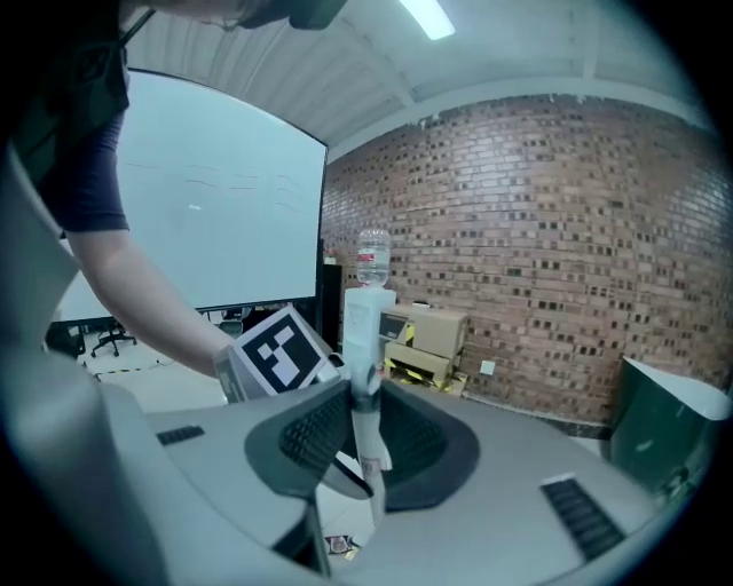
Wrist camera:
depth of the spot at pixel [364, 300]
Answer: 119.5 cm.
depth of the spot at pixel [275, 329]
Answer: 12.5 cm.
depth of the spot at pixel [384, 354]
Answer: 130.2 cm.
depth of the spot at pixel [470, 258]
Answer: 106.4 cm.
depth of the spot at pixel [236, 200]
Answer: 52.3 cm.
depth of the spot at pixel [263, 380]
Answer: 10.0 cm.
